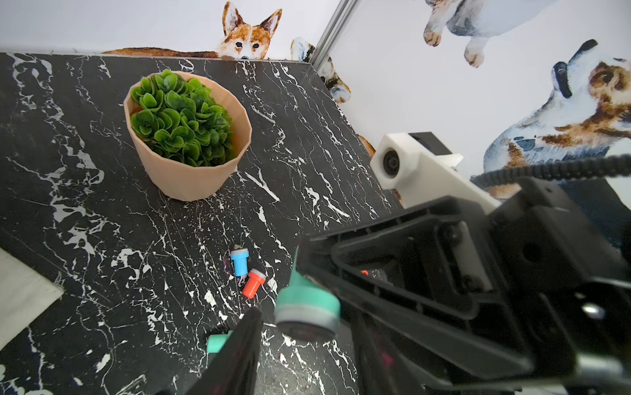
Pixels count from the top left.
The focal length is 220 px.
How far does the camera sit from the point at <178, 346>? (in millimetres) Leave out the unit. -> 266
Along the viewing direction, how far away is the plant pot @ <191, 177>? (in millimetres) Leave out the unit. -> 256
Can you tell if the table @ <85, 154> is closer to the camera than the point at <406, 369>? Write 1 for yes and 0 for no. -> 0
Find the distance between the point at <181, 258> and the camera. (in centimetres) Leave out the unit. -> 30.5
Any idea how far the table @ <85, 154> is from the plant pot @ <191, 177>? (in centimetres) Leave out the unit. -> 17.7
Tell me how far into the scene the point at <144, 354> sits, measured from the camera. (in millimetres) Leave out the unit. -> 249
